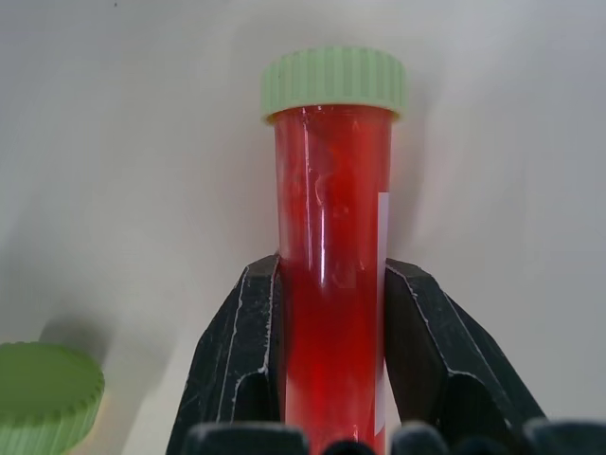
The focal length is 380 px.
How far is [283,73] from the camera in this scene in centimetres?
7.7

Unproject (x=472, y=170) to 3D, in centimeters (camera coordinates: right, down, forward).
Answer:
(4.9, -1.6, 10.5)

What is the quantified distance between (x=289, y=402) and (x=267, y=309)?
34 millimetres

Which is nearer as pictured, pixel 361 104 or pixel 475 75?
pixel 361 104

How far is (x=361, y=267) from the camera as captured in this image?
0.265 feet

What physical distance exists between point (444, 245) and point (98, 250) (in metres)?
0.101

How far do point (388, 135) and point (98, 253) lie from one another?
8.9 cm

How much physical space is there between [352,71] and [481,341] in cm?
5.5

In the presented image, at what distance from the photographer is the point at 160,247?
0.361 feet

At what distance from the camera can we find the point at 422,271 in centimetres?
8.5

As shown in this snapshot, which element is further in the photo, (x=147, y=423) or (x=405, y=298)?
(x=147, y=423)

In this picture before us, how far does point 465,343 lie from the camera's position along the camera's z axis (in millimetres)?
63

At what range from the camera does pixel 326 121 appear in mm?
76

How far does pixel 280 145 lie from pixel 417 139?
41mm

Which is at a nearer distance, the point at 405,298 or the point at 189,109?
the point at 405,298

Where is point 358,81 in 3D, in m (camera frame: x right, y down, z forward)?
(0.011, -0.029, 0.074)

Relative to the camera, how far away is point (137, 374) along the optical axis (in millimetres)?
114

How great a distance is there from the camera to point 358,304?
0.268ft

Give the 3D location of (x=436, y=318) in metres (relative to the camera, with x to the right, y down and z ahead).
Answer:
(0.025, 0.017, 0.069)

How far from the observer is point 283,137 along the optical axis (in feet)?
0.271
